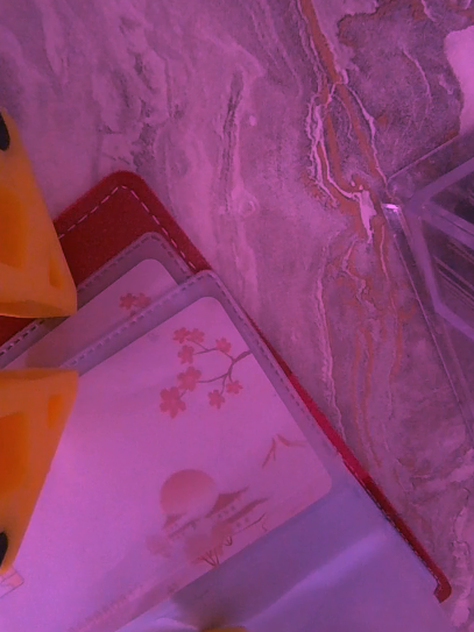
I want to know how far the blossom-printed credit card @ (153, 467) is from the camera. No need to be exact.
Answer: 97 mm
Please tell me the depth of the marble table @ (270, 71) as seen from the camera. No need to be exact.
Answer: 92 mm
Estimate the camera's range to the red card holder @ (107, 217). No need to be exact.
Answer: 91 mm
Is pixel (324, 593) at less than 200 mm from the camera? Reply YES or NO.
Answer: YES
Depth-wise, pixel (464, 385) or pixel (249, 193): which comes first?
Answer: pixel (249, 193)
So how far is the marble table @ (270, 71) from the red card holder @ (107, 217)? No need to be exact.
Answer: 43 mm
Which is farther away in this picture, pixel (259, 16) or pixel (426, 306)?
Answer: pixel (426, 306)
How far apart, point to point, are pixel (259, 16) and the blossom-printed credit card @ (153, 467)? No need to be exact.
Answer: 93 mm
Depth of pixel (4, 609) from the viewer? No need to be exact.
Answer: 96 mm
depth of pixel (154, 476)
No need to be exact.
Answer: 97 mm
